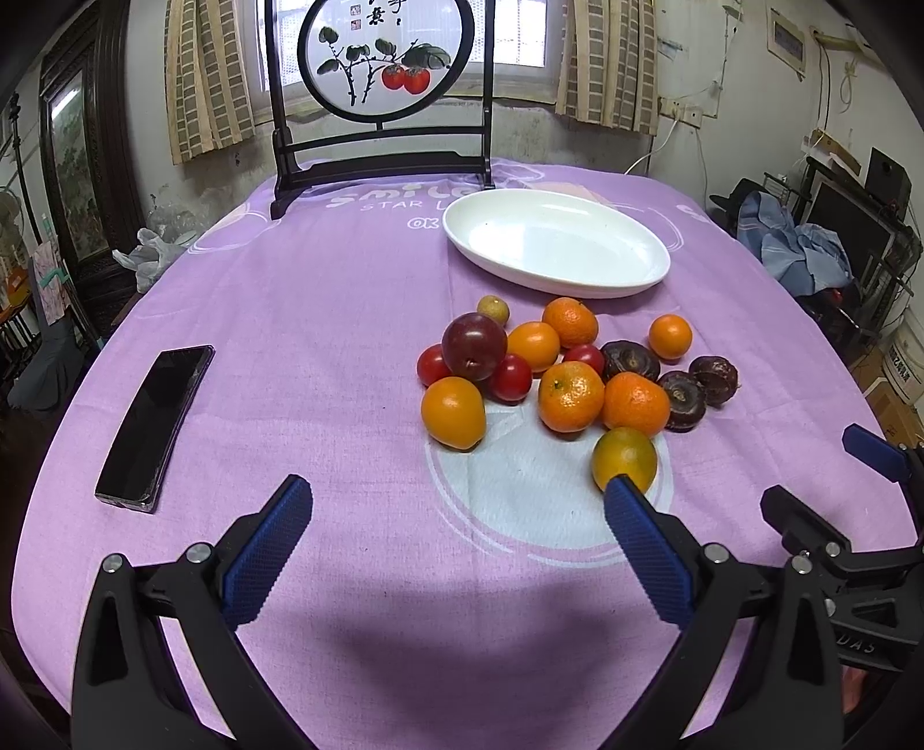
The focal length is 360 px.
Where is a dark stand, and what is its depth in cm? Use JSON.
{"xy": [384, 87], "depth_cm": 40.1}
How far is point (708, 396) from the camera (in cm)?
21.9
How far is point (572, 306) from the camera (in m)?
0.25
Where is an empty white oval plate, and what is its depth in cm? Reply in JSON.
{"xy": [555, 243], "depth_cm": 38.2}
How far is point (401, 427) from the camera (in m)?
0.22
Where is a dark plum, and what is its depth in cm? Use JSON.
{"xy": [474, 345], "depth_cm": 19.9}
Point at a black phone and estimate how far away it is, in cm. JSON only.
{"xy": [153, 427], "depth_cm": 20.2}
